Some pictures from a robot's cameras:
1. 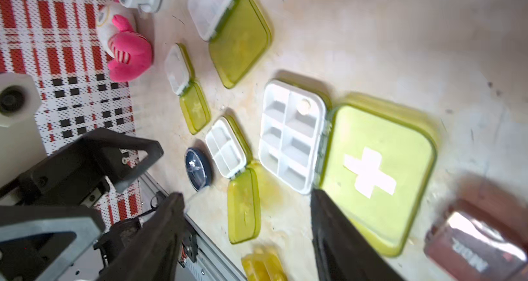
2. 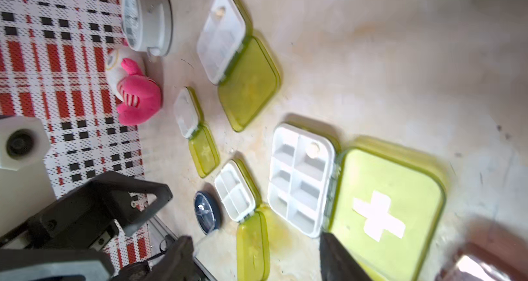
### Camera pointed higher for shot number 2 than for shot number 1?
Yes.

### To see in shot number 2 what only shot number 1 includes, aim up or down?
Down.

